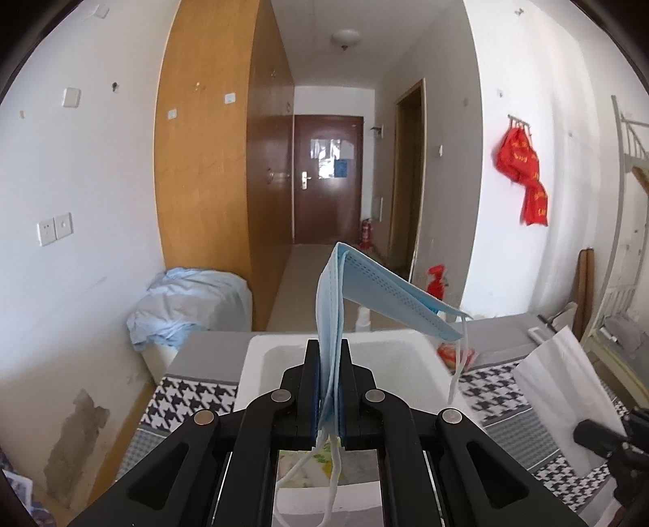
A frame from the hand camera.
The camera depth at pixel (315, 233) is 3.83 m.
From the look of it, pixel (471, 405) is 0.32 m from the camera.
The segment joining pixel (313, 142) and pixel (315, 233) has a length of 1.41 m.
From the viewpoint of this photo, pixel (450, 290) is 1.53 m away.
Pixel (398, 110) is at a depth of 2.16 m.
Between pixel (313, 142) and pixel (152, 166), the one closer to the camera is pixel (152, 166).
From the lens, pixel (218, 369) is about 0.40 m away.
